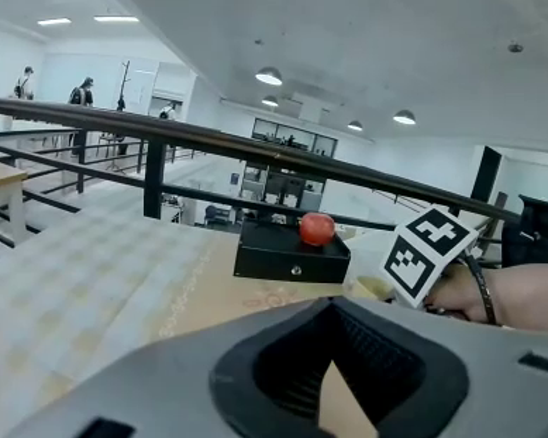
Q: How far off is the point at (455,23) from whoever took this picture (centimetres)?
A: 150.9 cm
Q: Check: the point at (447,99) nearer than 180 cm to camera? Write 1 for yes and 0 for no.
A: 0
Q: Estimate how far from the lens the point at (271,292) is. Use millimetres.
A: 415 mm
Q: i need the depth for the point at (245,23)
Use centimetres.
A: 305.9 cm
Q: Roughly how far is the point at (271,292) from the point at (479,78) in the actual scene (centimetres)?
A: 480.5 cm
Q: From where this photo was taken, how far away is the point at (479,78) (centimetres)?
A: 216.0 cm
